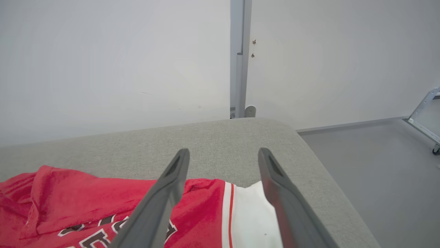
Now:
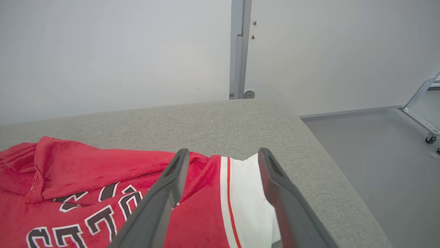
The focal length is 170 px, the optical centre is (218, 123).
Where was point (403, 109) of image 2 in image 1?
[407, 119]
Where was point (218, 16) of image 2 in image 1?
[217, 37]
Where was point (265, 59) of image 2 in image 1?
[265, 75]
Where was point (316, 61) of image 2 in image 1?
[316, 76]
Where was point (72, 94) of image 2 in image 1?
[73, 115]
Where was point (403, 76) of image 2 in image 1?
[405, 88]
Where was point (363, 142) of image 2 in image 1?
[368, 155]
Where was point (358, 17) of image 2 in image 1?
[357, 32]
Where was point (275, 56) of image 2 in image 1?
[275, 72]
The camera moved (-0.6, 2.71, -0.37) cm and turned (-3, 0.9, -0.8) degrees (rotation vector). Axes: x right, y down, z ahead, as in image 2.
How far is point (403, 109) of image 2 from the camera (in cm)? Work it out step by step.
Match in image 1: (407, 119)
Lens distortion: too large to triangulate
Estimated depth ≈ 86.8 cm
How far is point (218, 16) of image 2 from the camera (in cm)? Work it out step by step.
Match in image 1: (217, 37)
Lens distortion: small
Without the rotation = (217, 37) rotated by (3, -0.9, 0.8) degrees = (216, 25)
Shift in y = 25 − 16 = 9 px, too small to triangulate
Estimated depth ≈ 41.6 cm
